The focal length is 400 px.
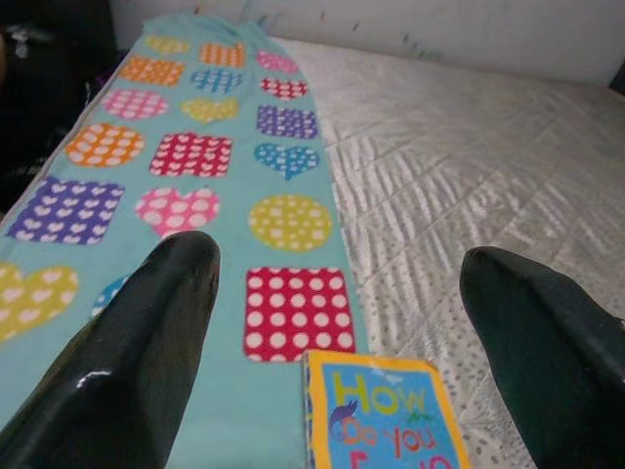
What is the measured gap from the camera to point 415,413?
41.2 centimetres

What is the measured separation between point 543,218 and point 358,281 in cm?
43.3

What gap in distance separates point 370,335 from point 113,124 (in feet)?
1.953

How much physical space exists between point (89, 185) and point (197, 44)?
63.9 centimetres

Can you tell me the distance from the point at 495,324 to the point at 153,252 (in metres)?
0.076

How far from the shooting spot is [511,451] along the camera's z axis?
0.408 meters

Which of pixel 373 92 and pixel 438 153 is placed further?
pixel 373 92

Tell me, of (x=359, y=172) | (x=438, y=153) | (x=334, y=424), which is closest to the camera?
(x=334, y=424)

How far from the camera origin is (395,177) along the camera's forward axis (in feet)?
2.510

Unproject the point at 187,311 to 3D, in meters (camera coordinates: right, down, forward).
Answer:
(-0.025, 0.015, 0.078)

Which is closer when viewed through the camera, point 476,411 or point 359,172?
point 476,411

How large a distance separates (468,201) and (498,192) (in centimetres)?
9.2

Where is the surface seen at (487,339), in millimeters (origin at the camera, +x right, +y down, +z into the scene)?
(39, 24, 90)

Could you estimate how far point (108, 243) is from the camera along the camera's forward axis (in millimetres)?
518

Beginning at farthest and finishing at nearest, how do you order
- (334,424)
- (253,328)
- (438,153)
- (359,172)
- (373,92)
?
(373,92) → (438,153) → (359,172) → (253,328) → (334,424)

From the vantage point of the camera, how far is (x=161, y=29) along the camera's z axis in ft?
3.523

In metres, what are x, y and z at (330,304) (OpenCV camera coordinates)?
(0.017, 0.090, 0.509)

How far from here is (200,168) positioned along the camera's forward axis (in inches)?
26.50

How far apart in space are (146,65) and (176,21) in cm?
30.9

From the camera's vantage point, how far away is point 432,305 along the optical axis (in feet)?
1.772

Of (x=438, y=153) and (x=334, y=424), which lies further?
(x=438, y=153)

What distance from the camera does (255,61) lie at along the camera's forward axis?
1.056 meters

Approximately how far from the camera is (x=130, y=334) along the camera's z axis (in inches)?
2.37
